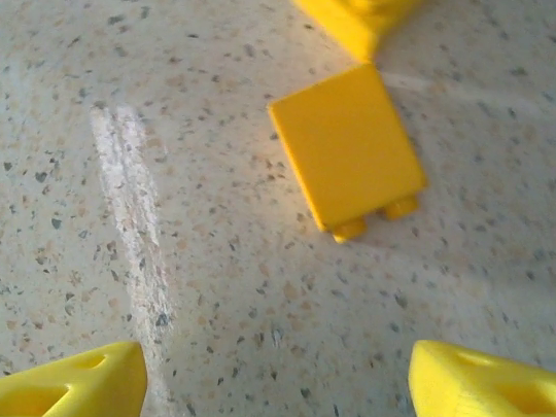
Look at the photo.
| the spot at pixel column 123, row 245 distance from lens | 128 mm |
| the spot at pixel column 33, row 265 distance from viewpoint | 130 mm |
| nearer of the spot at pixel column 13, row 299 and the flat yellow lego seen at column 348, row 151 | the flat yellow lego seen at column 348, row 151 |
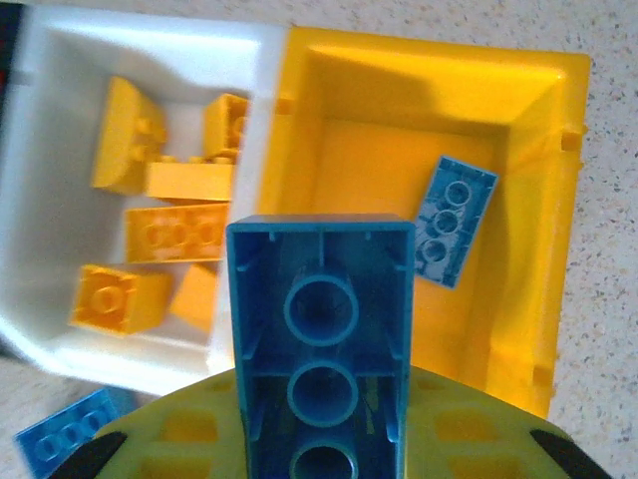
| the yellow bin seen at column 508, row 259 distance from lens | 182 mm |
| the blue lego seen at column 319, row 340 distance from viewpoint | 70 mm |
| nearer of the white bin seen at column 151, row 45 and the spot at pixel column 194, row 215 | the white bin seen at column 151, row 45 |
